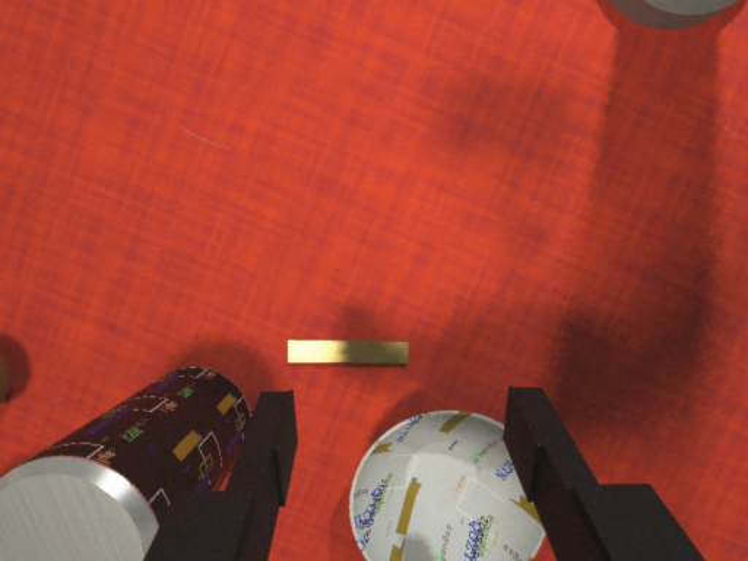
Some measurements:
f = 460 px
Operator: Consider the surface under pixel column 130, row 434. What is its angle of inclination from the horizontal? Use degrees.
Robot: 90
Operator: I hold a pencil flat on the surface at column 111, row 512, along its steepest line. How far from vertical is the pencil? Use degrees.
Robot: 90
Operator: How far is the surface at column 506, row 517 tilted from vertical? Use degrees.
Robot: 45
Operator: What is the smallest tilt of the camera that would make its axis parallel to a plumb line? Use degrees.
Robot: 5
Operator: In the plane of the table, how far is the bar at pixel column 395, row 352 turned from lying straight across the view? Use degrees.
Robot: 0
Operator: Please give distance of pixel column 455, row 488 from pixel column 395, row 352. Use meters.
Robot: 0.09
